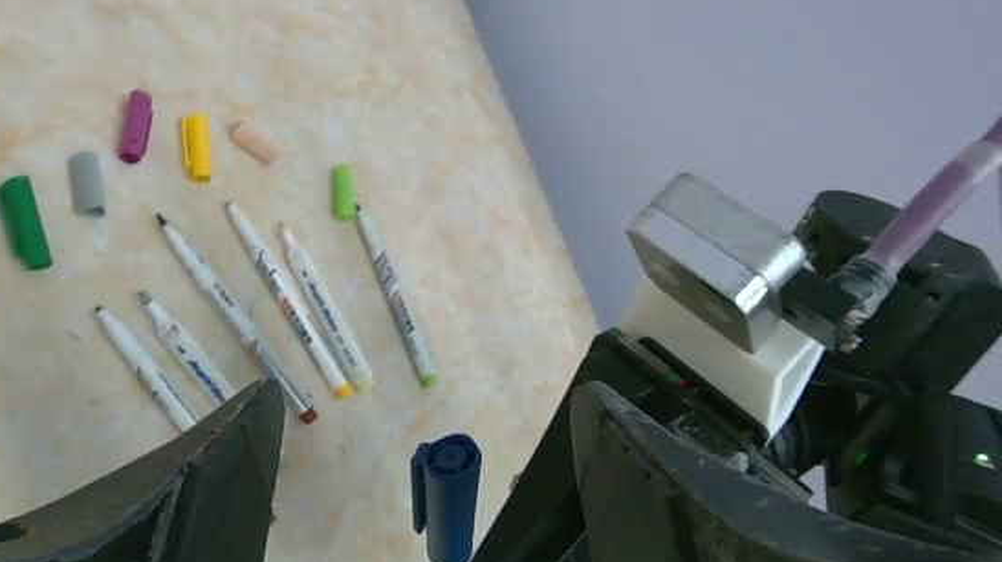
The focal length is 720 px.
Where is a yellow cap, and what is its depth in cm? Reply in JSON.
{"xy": [193, 129], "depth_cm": 40.0}
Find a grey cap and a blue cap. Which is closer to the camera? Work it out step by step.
Grey cap: pixel (83, 165), depth ≈ 34.0 cm
Blue cap: pixel (446, 467), depth ≈ 14.7 cm
Compare the depths: 14.7 < 34.0
Answer: blue cap
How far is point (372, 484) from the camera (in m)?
0.415
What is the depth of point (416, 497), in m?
0.158
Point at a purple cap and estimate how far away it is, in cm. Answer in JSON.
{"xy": [136, 125], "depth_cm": 37.0}
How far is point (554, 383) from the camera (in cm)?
61.3
